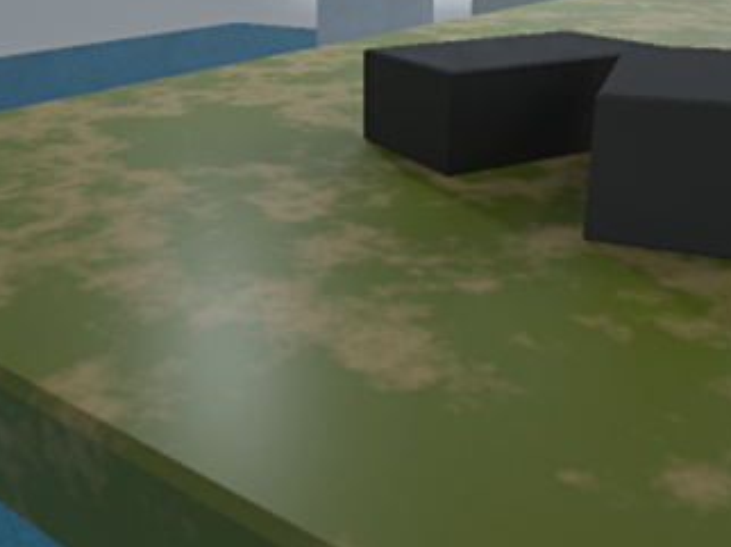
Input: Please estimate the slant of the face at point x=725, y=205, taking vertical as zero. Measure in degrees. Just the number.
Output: 0
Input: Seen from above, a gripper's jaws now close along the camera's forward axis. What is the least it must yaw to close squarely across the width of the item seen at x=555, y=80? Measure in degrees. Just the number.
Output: 29
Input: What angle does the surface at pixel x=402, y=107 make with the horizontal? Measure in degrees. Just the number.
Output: 90
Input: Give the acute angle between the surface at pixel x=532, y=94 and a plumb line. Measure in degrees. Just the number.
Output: 0
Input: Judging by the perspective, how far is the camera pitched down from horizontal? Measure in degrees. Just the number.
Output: 24
